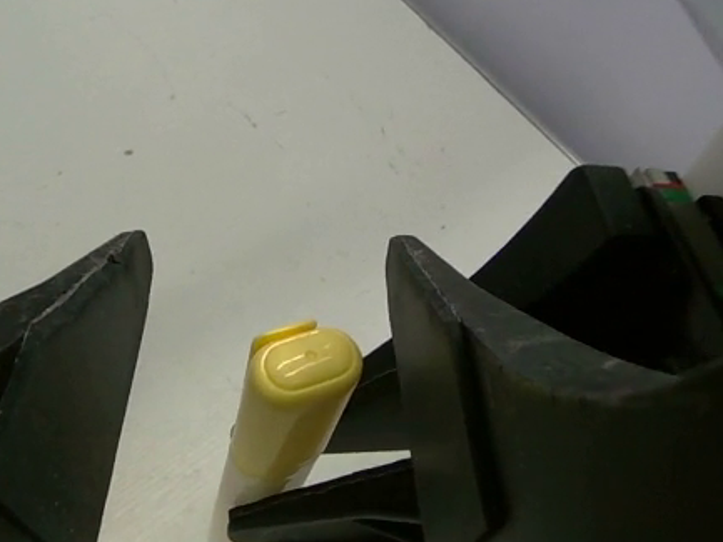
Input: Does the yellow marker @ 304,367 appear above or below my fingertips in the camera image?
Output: below
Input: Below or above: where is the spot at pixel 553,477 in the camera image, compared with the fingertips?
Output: below
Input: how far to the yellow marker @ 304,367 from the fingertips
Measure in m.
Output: approx. 0.033 metres
